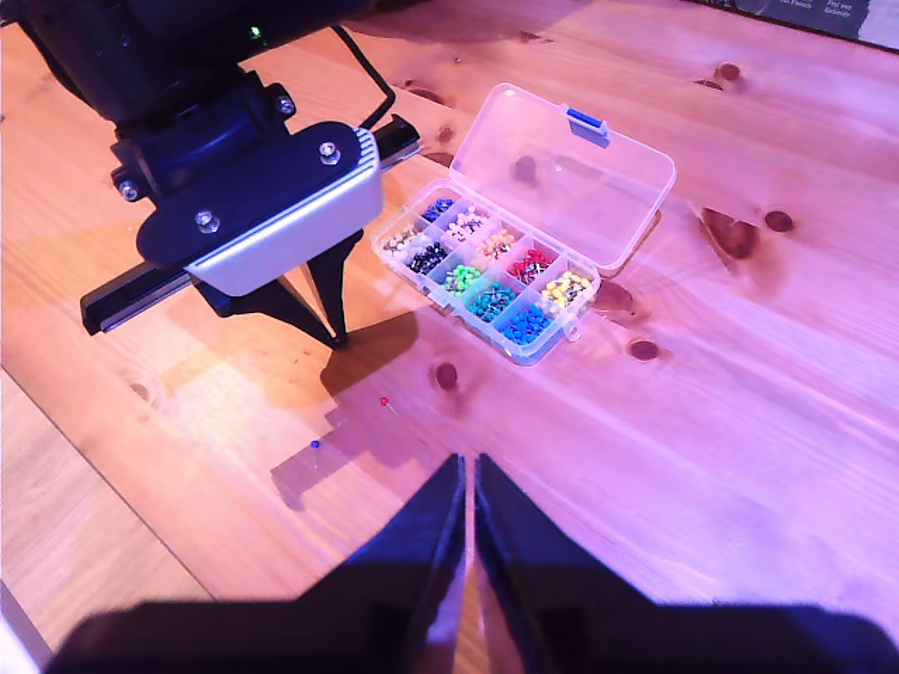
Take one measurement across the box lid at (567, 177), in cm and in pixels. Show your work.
True size ~ 12.4 cm
Edge pixels: (473, 126), (653, 224)
Size in the image = sqrt((653 - 473)**2 + (224 - 126)**2) = 205 px
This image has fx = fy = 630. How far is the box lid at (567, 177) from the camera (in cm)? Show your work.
Depth = focal length * true size / size in the image = 630 * 12.4 / 205 = 38.1 cm
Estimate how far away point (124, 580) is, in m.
0.308
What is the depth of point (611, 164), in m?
0.372
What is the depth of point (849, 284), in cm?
32.0
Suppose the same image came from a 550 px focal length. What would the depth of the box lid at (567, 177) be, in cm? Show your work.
Depth = focal length * true size / size in the image = 550 * 12.4 / 205 = 33.3 cm
